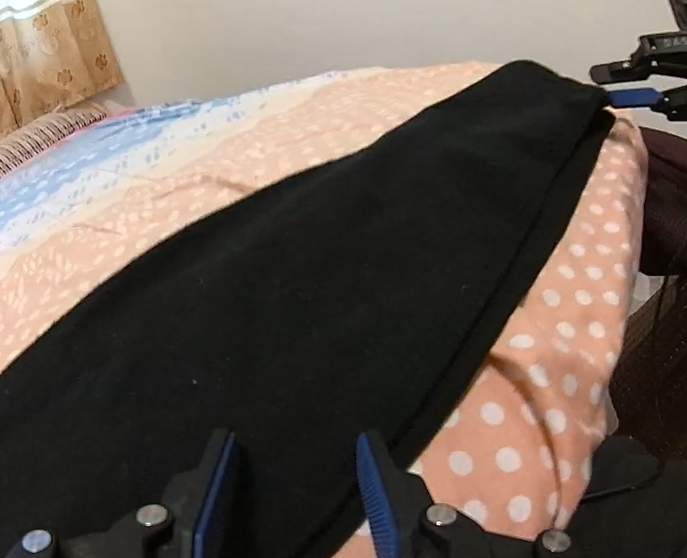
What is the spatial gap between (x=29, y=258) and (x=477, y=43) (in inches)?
57.69

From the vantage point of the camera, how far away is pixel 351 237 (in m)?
0.19

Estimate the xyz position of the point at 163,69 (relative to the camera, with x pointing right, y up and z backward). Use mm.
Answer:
(-954, 1235, -1861)

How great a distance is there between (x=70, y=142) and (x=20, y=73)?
30.50 inches

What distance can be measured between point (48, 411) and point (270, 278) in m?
0.11

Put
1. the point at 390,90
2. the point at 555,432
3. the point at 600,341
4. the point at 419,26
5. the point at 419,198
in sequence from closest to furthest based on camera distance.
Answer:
the point at 555,432, the point at 600,341, the point at 419,198, the point at 390,90, the point at 419,26

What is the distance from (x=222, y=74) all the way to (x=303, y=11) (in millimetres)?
684

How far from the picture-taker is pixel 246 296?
0.16 metres

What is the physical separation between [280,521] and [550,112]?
331 mm

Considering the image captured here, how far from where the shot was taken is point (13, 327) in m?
0.20

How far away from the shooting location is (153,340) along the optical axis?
0.473 ft

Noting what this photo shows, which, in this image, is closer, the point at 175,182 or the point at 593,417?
the point at 593,417

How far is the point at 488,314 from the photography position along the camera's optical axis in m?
0.16

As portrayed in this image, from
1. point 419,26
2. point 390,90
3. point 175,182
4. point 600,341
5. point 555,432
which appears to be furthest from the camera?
point 419,26

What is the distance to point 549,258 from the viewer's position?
199 mm

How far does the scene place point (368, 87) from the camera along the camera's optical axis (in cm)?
49.7

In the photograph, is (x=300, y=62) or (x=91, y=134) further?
(x=300, y=62)

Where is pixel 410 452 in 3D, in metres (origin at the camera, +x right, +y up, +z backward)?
(0.024, -0.058, -0.125)

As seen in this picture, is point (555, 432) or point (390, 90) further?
point (390, 90)

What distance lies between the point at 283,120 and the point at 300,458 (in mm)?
439

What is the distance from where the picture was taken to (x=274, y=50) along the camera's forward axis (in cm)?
168.2

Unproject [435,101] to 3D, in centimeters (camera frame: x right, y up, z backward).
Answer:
(9.6, 18.3, -37.1)

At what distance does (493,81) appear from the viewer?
1.025 feet
